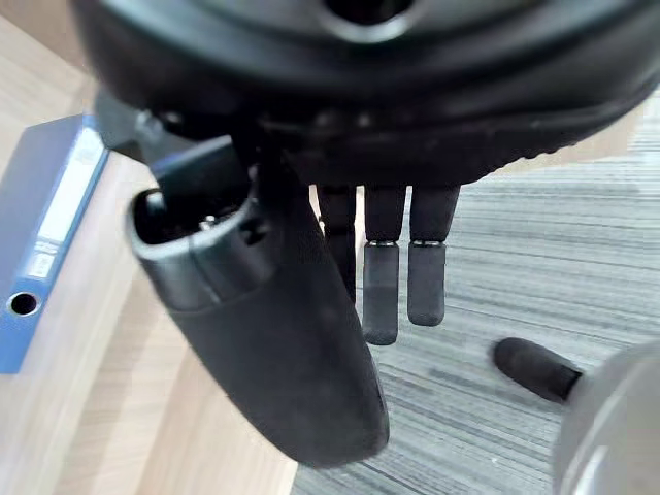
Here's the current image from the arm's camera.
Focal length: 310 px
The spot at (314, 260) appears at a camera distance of 64 millimeters.
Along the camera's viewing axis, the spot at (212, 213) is 60 millimeters out.
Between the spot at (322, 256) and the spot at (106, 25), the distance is 48 millimeters.
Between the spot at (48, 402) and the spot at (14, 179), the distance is 293 millimeters.
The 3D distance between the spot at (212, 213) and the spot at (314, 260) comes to 22 millimeters.
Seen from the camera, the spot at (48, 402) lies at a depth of 294 millimeters.
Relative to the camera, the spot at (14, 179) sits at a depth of 394 millimeters.
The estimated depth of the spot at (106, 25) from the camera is 39 millimeters.
